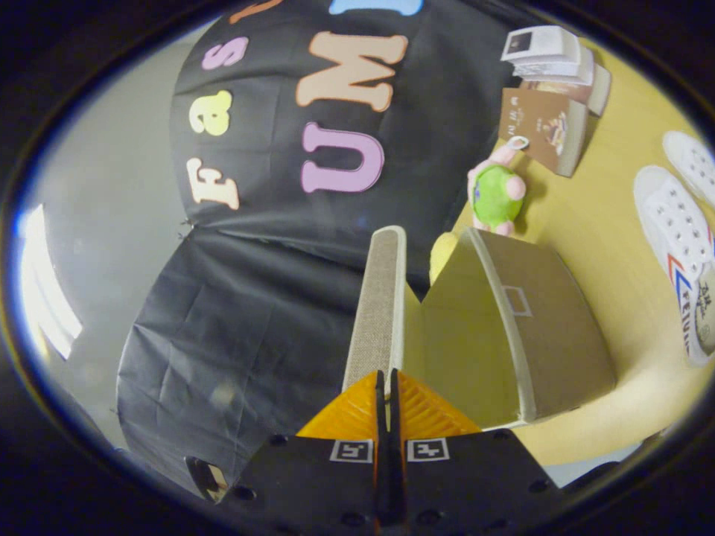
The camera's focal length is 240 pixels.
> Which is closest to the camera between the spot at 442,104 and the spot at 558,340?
The spot at 558,340
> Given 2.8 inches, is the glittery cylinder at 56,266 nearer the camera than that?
I don't see the glittery cylinder anywhere in the frame.
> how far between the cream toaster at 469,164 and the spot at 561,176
I don't see any cream toaster in this image.
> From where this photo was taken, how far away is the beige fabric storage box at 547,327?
6.8 inches
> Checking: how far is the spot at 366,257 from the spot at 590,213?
38.0 inches
